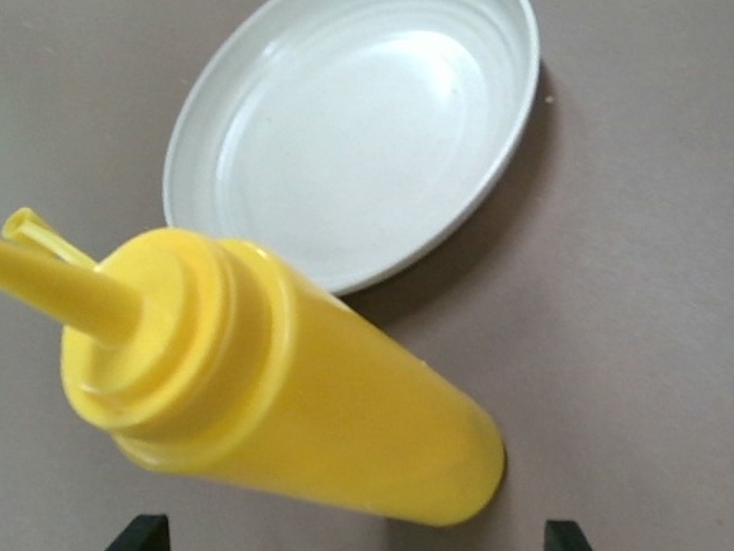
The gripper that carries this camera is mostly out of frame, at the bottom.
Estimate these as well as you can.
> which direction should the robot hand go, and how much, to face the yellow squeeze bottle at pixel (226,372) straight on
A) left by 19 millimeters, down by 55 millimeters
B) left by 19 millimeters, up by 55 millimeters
B
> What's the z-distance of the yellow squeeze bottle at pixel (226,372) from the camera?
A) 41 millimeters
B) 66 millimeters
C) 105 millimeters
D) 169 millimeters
C
